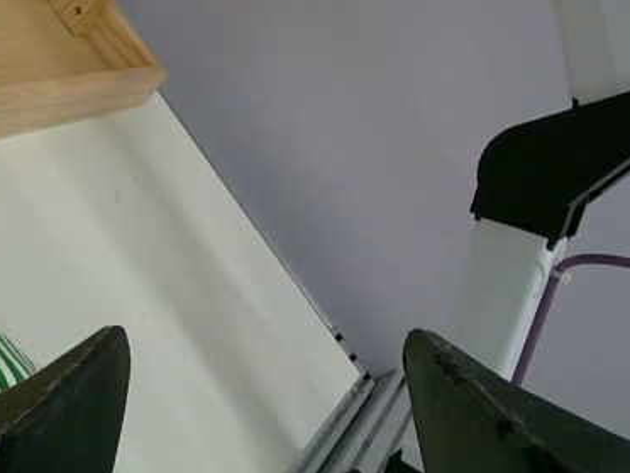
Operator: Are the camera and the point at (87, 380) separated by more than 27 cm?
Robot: No.
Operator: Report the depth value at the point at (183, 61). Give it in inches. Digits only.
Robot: 32.6
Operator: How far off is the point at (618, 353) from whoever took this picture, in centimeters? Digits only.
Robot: 74.4
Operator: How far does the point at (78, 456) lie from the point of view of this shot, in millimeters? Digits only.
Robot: 106
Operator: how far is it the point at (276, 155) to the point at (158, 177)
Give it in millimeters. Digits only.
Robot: 184
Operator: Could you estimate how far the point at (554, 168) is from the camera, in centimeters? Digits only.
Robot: 42.4
